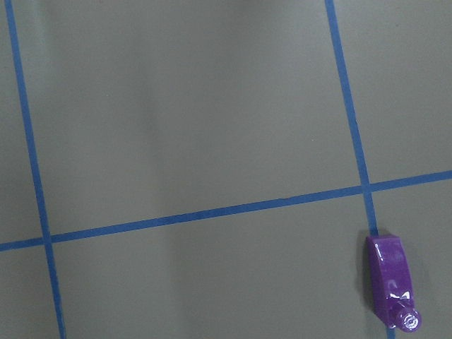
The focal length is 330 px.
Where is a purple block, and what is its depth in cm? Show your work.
Position in the image: (390, 272)
Opposite edges: (372, 288), (410, 279)
Apparent span = √((410 - 372)² + (288 - 279)²) = 39 px
True span ≈ 4.5 cm
Depth = focal length · true span / apparent span = 330 · 4.5 / 39 = 38.1 cm
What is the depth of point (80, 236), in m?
0.416
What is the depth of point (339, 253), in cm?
39.7
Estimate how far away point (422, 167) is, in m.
0.392
